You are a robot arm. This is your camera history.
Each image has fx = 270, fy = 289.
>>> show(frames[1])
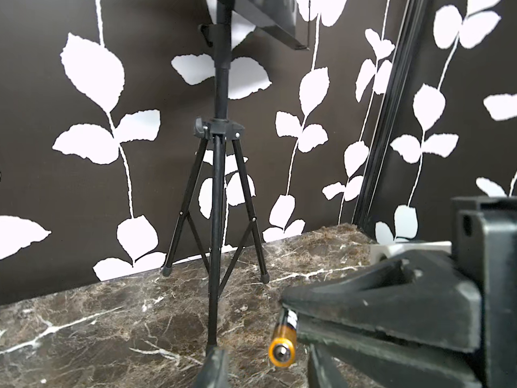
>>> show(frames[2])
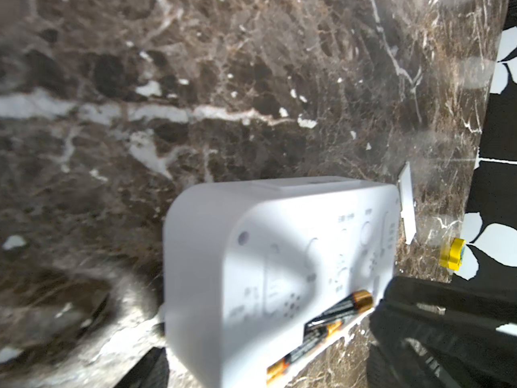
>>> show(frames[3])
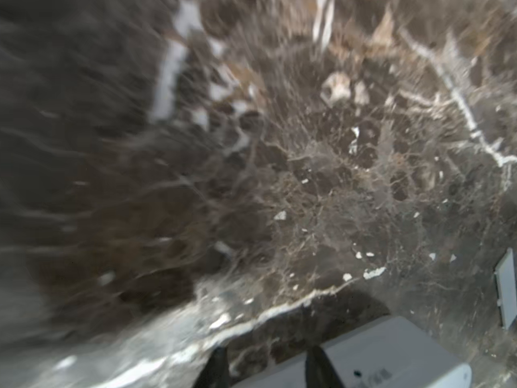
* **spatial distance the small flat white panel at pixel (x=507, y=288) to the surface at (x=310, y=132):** 27.9 centimeters
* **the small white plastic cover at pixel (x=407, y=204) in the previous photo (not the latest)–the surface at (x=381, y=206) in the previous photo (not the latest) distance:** 19.2 centimeters
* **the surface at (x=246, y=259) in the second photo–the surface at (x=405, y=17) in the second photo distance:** 26.6 centimeters
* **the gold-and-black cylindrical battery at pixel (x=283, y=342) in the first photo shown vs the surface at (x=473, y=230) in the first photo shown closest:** The surface at (x=473, y=230) in the first photo shown
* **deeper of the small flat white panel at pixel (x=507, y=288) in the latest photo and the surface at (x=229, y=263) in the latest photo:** The small flat white panel at pixel (x=507, y=288) in the latest photo
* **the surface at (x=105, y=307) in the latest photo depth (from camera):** 9.6 centimeters
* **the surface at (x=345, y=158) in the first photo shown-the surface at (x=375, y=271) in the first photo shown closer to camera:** The surface at (x=375, y=271) in the first photo shown
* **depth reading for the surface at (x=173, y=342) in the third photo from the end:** 42.1 centimeters
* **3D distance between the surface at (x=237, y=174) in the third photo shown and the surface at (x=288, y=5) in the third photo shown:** 6.2 centimeters
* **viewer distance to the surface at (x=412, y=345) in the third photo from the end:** 10.3 centimeters
